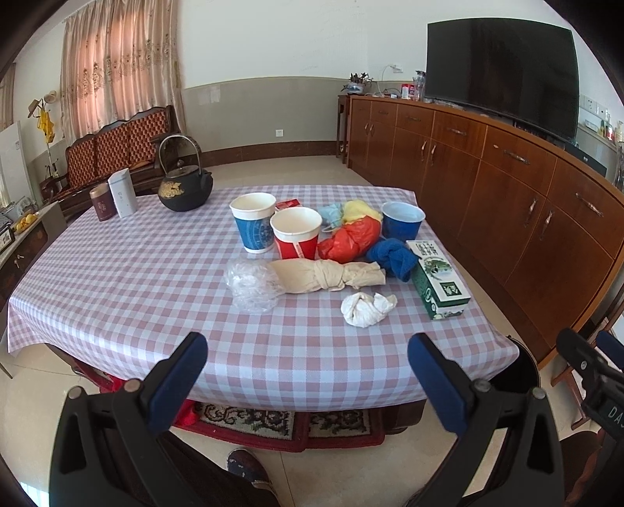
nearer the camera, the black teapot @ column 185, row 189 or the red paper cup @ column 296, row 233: The red paper cup.
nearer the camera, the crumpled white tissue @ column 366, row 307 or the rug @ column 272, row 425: The crumpled white tissue.
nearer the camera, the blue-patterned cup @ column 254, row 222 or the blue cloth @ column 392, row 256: The blue cloth.
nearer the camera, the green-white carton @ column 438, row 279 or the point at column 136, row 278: The green-white carton @ column 438, row 279.
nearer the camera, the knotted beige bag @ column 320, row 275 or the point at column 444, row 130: The knotted beige bag @ column 320, row 275.
